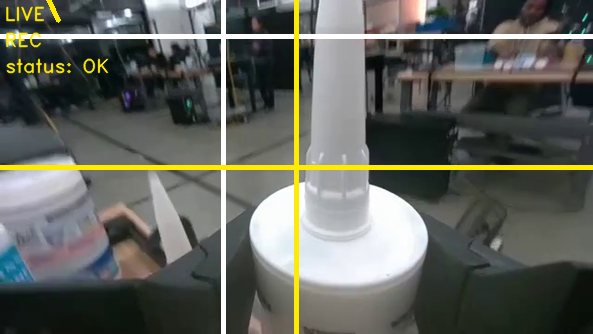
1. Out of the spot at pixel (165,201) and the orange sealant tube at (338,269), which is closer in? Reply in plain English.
The orange sealant tube at (338,269), by the look of it.
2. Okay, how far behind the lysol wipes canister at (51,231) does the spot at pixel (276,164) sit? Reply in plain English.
Looks like 269.4cm.
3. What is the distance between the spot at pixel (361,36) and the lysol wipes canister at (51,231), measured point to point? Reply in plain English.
About 48.5cm.
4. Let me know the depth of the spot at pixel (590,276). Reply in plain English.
The camera is 3.9cm from the spot at pixel (590,276).
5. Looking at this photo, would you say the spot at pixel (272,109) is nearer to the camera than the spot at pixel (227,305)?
no
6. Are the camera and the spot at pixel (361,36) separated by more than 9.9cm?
no
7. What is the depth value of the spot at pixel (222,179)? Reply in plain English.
Depth: 289.1cm.
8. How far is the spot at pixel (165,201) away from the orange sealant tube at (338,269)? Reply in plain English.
About 10.3cm.
